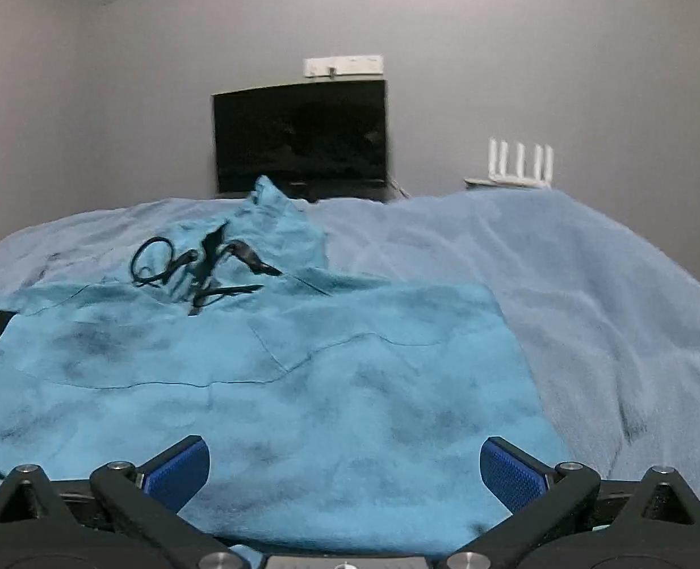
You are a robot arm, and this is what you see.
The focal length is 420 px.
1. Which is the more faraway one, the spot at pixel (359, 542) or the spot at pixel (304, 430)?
The spot at pixel (304, 430) is the farther one.
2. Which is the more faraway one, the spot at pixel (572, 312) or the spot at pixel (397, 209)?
The spot at pixel (397, 209) is the farther one.
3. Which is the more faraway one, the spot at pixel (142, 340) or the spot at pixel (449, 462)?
The spot at pixel (142, 340) is the farther one.
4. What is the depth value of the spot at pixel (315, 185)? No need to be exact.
1.91 meters from the camera.
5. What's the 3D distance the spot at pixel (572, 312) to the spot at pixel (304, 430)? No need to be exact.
0.34 meters
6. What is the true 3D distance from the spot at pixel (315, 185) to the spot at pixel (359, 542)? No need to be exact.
approx 1.84 meters
